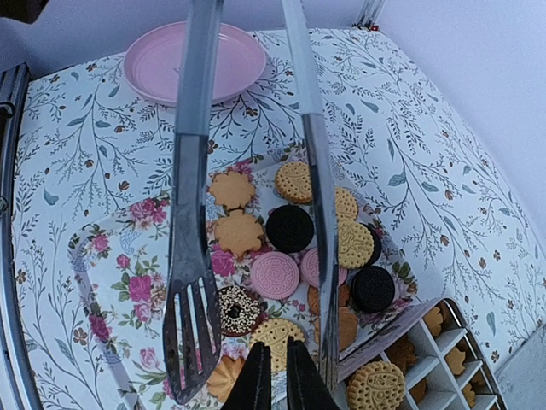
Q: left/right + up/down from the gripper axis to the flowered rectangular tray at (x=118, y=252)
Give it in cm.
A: left by 14.6 centimetres, down by 5.8 centimetres
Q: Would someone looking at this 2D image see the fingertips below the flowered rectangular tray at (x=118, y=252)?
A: yes
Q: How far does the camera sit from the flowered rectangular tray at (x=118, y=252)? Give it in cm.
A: 24.3 centimetres
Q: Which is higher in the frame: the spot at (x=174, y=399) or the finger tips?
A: the finger tips
